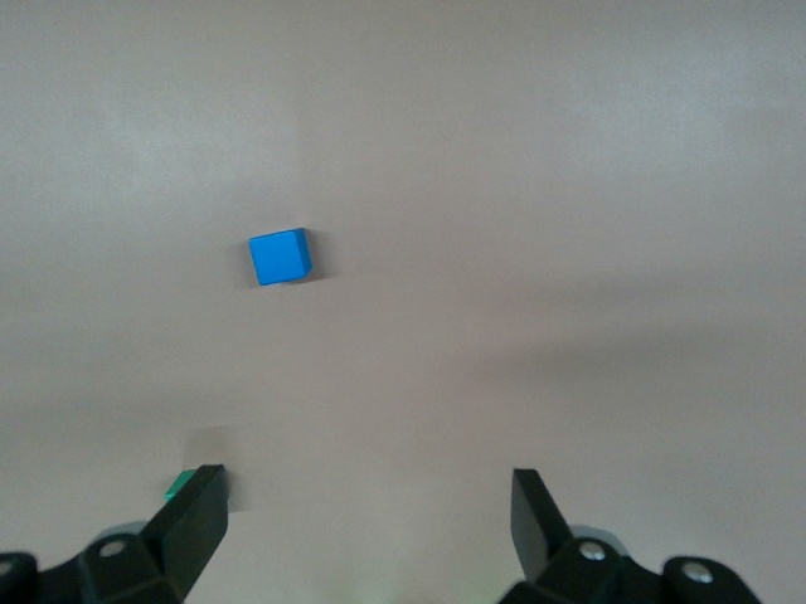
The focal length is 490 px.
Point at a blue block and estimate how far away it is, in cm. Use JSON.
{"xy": [281, 257], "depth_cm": 49.5}
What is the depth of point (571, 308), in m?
0.562
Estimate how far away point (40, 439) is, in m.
0.580
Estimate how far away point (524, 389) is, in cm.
58.2
